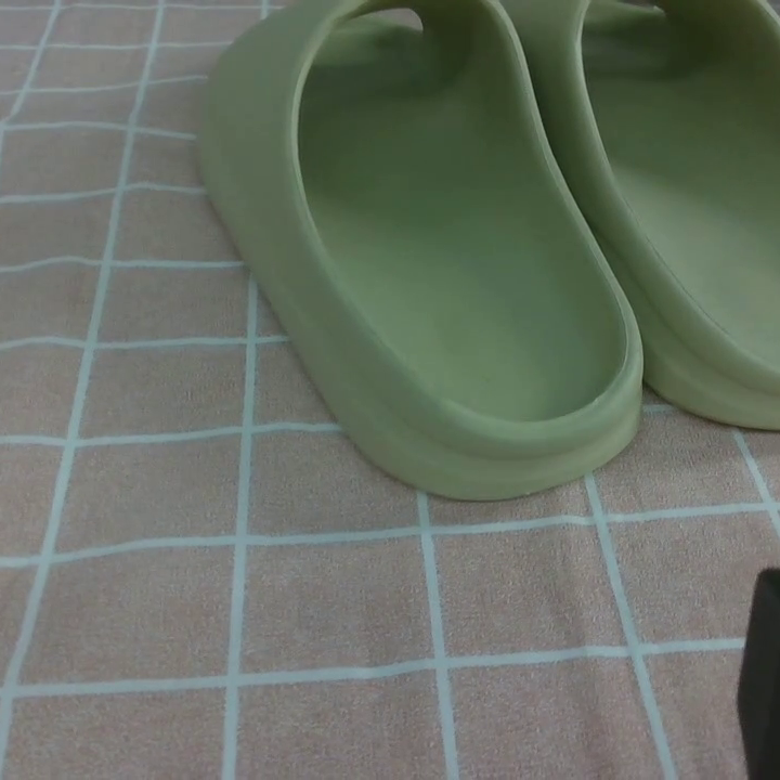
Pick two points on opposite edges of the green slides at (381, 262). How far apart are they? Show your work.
Actual size ≈ 10.0 cm
Edges: (271, 307), (567, 187)
Apparent size = √((567 - 271)² + (307 - 187)²) = 319 px
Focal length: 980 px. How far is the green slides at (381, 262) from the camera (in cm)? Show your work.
Depth = focal length × actual size / apparent size = 980 × 10.0 / 319 = 30.7 cm
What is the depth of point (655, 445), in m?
0.288
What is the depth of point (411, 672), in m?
0.233
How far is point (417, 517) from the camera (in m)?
0.266
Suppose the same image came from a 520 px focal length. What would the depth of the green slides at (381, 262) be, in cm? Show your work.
Depth = focal length × actual size / apparent size = 520 × 10.0 / 319 = 16.3 cm
